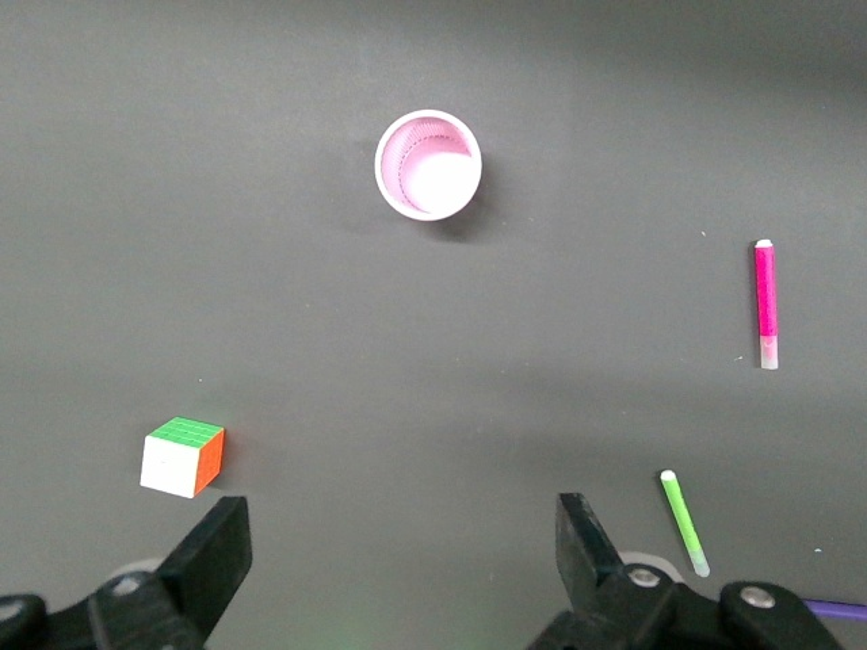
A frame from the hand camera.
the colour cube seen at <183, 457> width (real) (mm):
84
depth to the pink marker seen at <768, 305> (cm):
52.2
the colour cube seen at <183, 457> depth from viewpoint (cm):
55.0
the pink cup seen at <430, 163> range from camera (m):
0.524
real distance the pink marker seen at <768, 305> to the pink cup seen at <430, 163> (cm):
36.8
